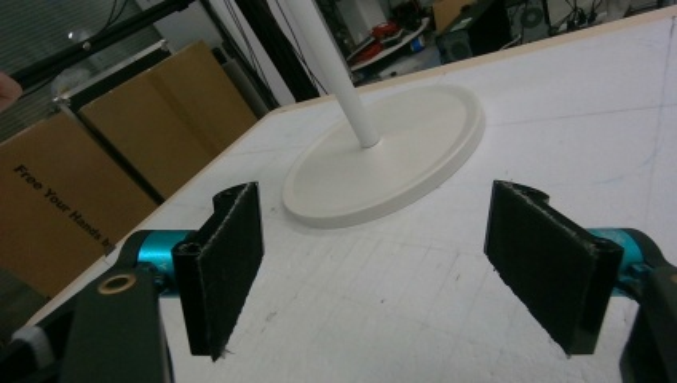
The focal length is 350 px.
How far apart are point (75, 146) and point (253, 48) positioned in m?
0.950

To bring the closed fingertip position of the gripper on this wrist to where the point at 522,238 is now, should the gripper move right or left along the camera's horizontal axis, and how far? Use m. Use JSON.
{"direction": "right", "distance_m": 0.037}

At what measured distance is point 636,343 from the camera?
65 millimetres

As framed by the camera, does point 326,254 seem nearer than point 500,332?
No

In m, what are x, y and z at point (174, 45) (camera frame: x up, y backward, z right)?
(0.932, -2.207, -1.045)

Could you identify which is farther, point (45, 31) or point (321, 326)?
point (45, 31)

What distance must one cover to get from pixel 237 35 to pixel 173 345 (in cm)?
145.4

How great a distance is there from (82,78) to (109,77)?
295 mm

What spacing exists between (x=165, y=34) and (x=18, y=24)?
35.87 inches

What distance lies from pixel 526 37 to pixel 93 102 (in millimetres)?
1982

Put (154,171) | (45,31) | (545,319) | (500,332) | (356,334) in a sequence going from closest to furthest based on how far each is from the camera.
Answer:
(545,319), (500,332), (356,334), (154,171), (45,31)

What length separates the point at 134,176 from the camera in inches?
70.20

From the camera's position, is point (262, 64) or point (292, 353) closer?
point (292, 353)

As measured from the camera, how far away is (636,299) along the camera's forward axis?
66 mm

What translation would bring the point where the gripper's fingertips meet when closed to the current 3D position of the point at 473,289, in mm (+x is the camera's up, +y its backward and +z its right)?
(-44, -64, 60)

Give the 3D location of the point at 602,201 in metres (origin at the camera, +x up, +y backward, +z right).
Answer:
(-0.006, -0.178, 0.137)

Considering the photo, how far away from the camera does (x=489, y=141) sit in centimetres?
26.9

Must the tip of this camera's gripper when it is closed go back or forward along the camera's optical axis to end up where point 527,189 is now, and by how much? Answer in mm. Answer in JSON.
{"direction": "back", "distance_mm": 20}

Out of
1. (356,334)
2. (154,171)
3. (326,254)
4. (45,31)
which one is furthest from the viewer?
(45,31)

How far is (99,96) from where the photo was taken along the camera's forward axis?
1.743 m

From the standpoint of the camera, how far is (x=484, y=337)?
0.155 meters

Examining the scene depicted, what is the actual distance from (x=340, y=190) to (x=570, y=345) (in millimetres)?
236

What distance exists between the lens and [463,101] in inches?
12.44

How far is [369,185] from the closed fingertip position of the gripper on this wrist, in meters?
0.172

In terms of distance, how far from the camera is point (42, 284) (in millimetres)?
1562

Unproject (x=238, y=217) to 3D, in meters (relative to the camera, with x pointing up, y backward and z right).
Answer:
(-0.007, -0.088, -0.025)

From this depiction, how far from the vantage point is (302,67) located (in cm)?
155.6
